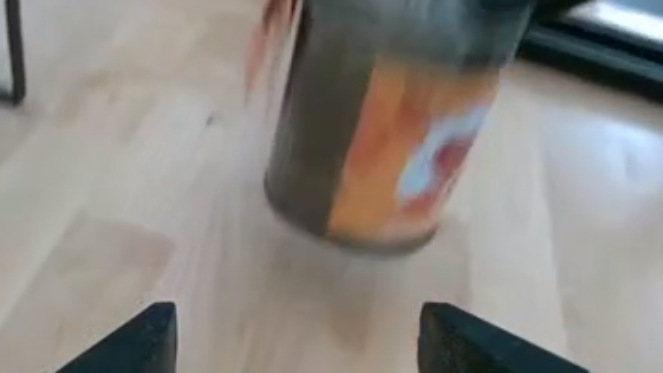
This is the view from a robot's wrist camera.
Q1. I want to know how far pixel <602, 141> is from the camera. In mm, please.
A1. approximately 442 mm

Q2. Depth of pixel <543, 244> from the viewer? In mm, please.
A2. approximately 343 mm

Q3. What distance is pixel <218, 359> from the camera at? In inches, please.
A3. approximately 9.1 in

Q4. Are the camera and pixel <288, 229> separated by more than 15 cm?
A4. yes

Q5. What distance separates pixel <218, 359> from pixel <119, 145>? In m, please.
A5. approximately 0.131 m

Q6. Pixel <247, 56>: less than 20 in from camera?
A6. yes

